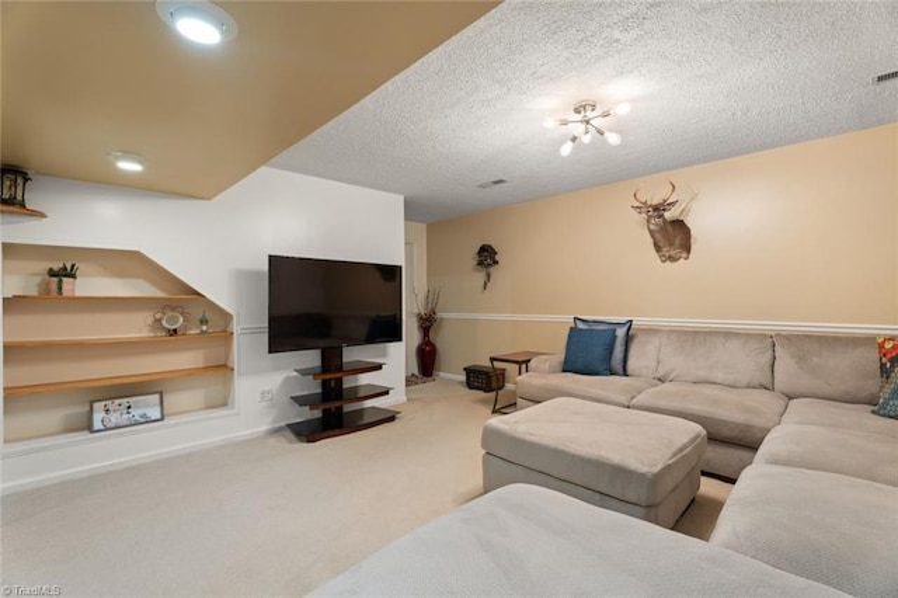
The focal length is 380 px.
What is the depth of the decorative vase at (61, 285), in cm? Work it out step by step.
Opposite edges: (45, 285), (75, 286)
Actual span: about 19.9 cm
Span in the image = sqrt((75 - 45)^2 + (286 - 285)^2) = 30 px
Depth = focal length * actual span / span in the image = 380 * 19.9 / 30 = 252.1 cm
